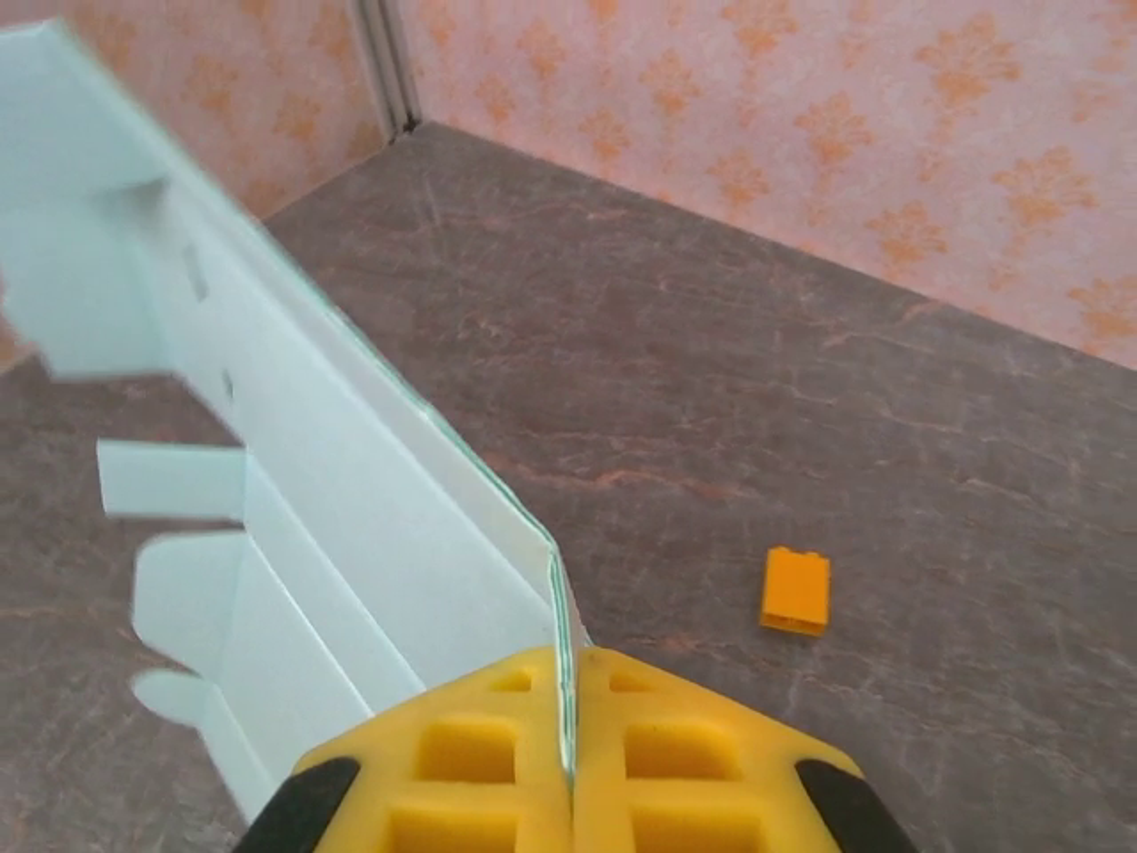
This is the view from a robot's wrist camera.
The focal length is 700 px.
1. I'm about to grab the tiny orange cube. How wide is it?
[a] 2.1 cm
[b] 3.2 cm
b
